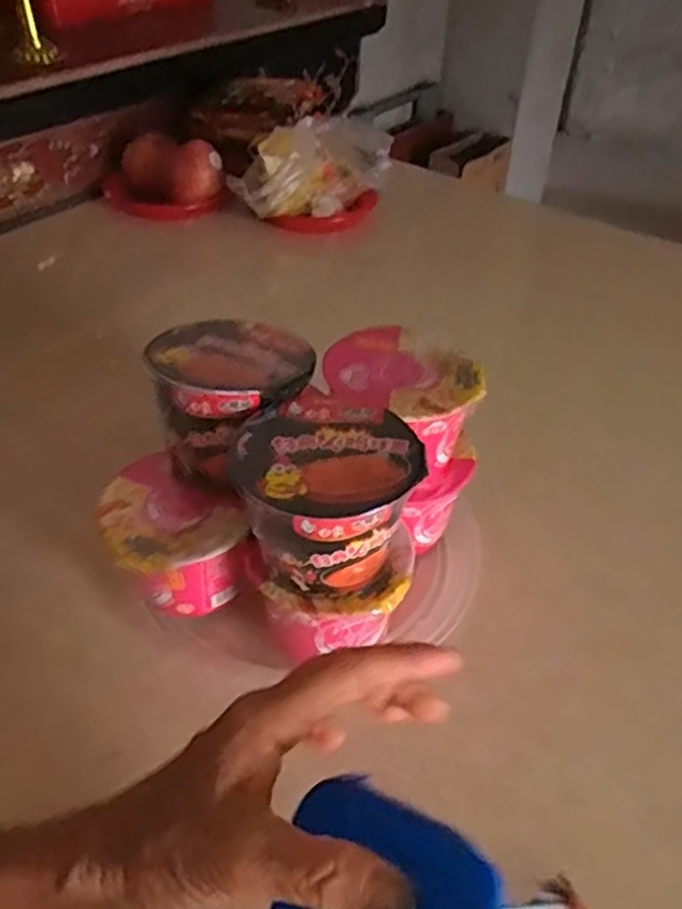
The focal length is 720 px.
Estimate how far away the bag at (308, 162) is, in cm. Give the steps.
Opposite edges: (227, 178), (385, 172)
Actual size ~ 19.7 cm
Size in pixels = sqrt((385 - 227)**2 + (178 - 172)**2) = 158 px
Distance = focal length * actual size / size in pixels = 720 * 19.7 / 158 = 89.8 cm
